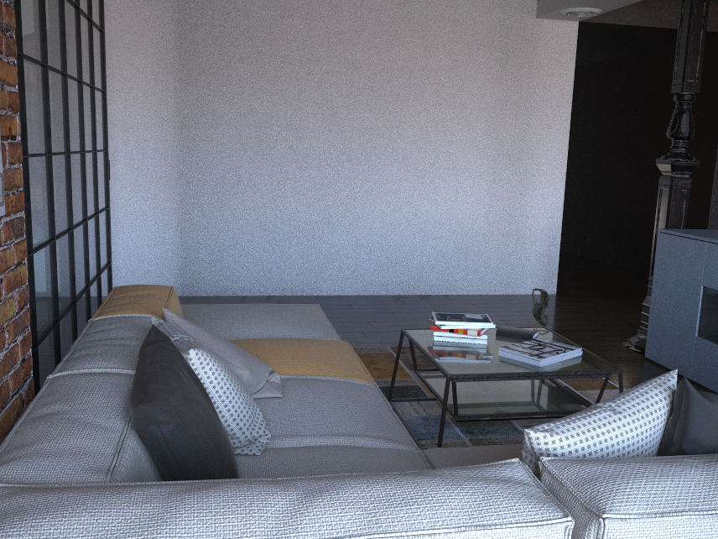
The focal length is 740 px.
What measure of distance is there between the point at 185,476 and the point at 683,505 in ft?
3.50

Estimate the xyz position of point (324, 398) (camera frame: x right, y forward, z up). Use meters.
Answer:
(-0.12, 2.55, -0.44)

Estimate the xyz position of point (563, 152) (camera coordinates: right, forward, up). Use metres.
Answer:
(1.83, 6.65, 1.05)

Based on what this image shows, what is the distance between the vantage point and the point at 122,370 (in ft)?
6.76

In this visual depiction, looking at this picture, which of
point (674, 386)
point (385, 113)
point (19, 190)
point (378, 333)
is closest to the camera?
point (674, 386)

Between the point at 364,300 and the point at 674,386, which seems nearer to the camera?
the point at 674,386

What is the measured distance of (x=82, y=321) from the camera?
161 inches

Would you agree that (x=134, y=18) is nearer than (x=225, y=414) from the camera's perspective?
No

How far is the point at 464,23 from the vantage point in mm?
6304

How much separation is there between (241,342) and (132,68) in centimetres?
344

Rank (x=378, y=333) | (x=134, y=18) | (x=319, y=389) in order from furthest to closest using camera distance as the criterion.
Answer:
(x=134, y=18), (x=378, y=333), (x=319, y=389)

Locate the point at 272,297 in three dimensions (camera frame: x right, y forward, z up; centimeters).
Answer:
(-73, 630, -24)

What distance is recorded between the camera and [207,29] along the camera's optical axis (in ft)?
19.5

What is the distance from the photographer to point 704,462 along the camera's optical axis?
1511 mm

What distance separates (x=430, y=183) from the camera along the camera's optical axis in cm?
648

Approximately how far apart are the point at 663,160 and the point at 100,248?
143 inches

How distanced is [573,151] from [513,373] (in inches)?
293

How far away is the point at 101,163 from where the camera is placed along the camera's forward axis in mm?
4833

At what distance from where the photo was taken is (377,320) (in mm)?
5587

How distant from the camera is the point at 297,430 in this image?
7.44ft

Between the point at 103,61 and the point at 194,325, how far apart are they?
2.95 m

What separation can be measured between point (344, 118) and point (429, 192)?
3.20 feet

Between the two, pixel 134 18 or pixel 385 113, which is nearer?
pixel 134 18
